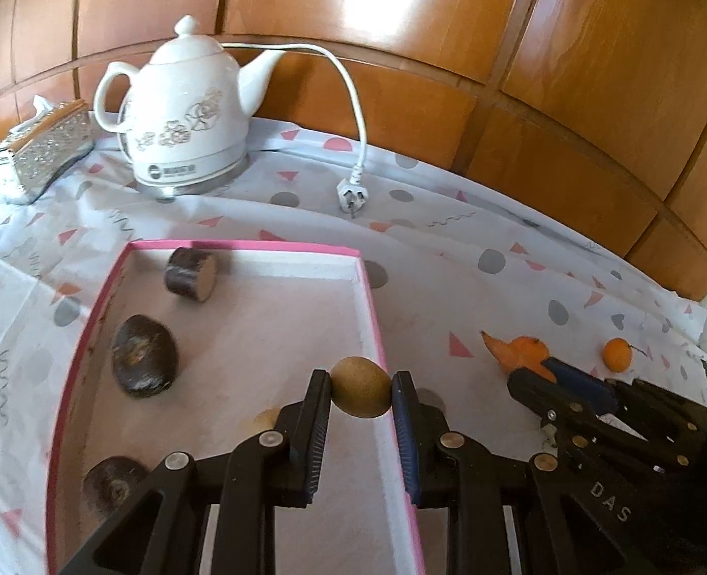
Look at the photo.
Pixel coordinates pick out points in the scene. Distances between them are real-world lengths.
Find the distance between pixel [180, 72] and pixel [215, 390]. Round it.
Answer:
0.29 m
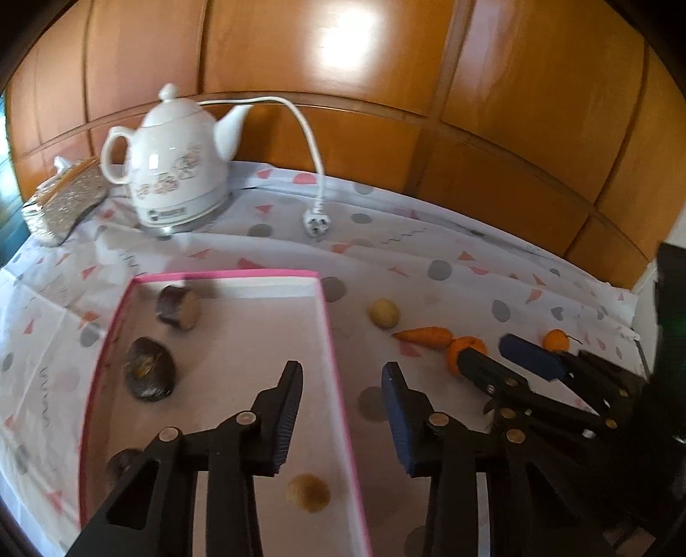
Find the distance between pixel [373, 381] and pixel [206, 304]. Round it.
Answer:
0.16 m
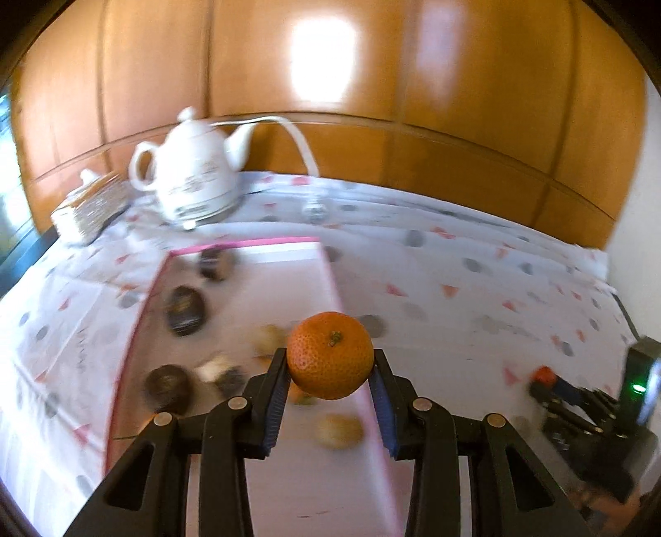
Find the distance between pixel [493, 326] and pixel [410, 199]. Round it.
Answer:
0.30 m
